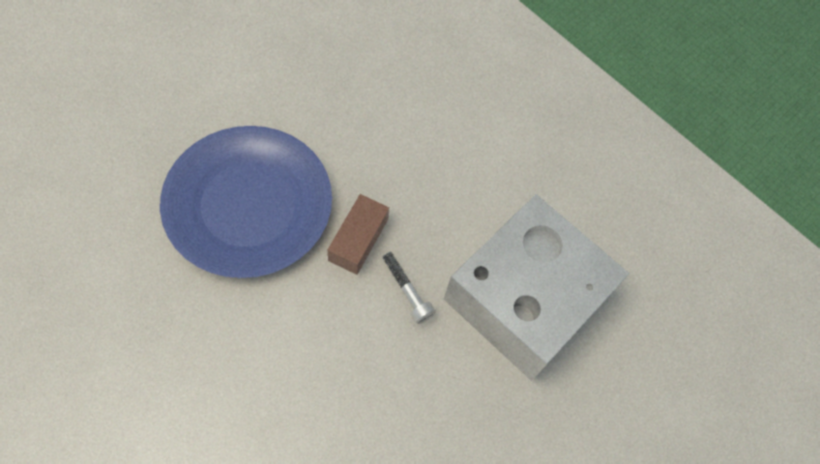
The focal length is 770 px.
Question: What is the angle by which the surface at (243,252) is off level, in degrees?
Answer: roughly 27°

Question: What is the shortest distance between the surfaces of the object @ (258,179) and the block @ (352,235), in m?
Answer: roughly 0.013 m

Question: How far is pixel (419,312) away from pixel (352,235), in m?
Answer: roughly 0.082 m

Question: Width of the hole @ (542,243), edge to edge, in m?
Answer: roughly 0.031 m

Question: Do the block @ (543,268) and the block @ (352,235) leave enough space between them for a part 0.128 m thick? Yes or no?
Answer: no

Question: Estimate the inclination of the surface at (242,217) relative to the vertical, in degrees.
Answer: roughly 90°

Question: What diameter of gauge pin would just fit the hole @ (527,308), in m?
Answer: roughly 0.021 m

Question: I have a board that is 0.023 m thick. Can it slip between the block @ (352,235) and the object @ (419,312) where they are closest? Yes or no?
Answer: no

